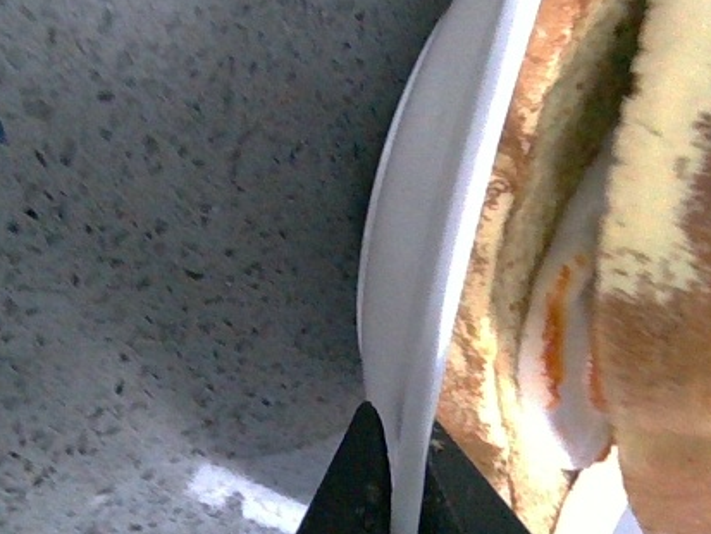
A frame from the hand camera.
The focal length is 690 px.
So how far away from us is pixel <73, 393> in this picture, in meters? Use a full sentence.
The photo places pixel <73, 393> at a depth of 0.103 metres.
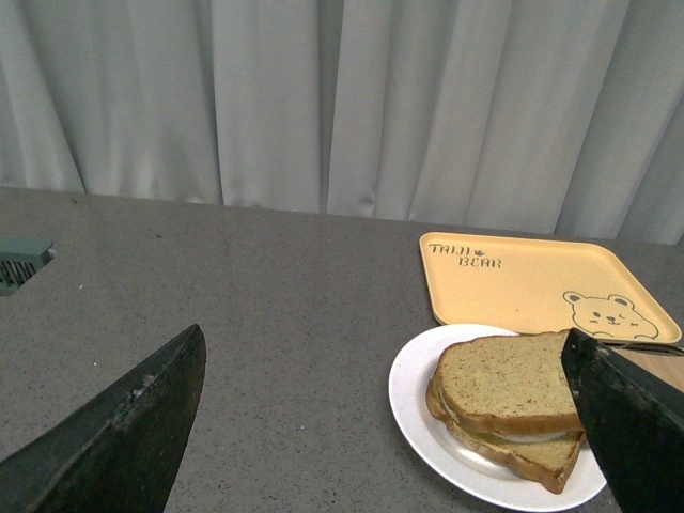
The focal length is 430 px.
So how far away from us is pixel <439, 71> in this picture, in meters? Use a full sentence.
The photo places pixel <439, 71> at a depth of 0.610 metres.
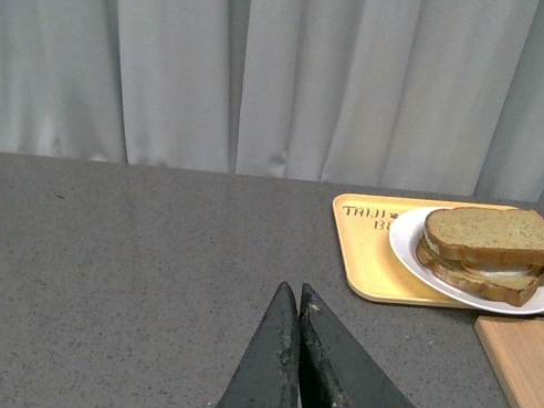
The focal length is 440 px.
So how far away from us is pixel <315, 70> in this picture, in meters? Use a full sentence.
The photo places pixel <315, 70> at a depth of 0.653 metres.
